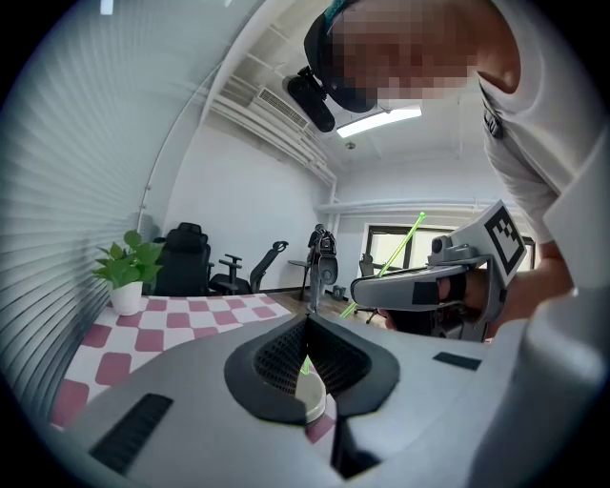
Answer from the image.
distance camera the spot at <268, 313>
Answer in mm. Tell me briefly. The depth of the spot at <268, 313> is 486 mm.
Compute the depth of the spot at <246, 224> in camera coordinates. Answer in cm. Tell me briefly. The spot at <246, 224> sits 226.8 cm from the camera.
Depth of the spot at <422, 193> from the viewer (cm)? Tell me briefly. The spot at <422, 193> appears at a camera distance of 208.2 cm.
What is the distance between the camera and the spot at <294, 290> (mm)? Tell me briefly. The camera sees the spot at <294, 290> at a depth of 3113 mm.
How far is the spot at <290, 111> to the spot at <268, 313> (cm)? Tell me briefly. The 3D distance between the spot at <290, 111> and the spot at <268, 313> comes to 248.1 cm.
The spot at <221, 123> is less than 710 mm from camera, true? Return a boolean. false
